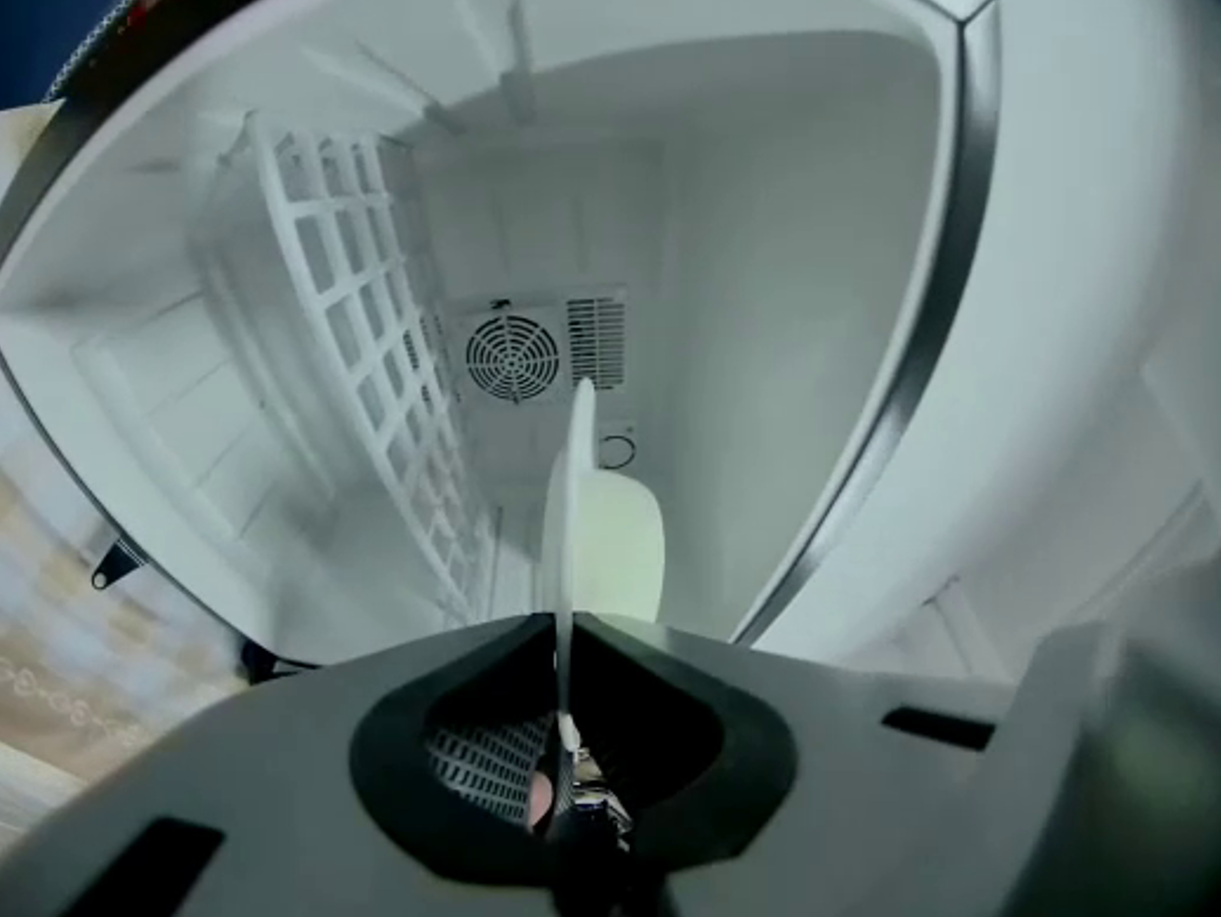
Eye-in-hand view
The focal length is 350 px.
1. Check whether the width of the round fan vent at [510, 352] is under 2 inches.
no
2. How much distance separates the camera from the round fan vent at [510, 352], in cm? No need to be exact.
around 29 centimeters
